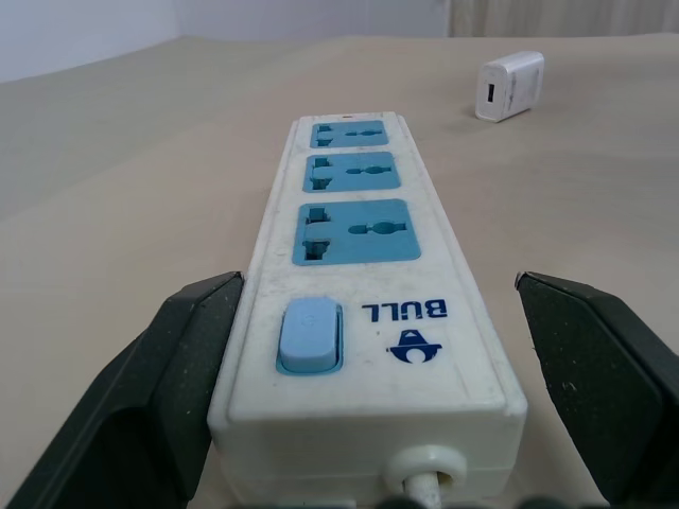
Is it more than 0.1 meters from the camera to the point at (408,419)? no
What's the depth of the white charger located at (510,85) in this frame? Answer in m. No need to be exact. 0.27 meters
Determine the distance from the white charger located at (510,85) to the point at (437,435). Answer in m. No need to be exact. 0.27 meters
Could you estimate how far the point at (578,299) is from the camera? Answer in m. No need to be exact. 0.08 meters
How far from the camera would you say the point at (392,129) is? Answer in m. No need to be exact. 0.18 meters
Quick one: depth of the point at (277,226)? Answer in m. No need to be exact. 0.12 meters
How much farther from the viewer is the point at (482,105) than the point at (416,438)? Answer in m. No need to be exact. 0.21 meters
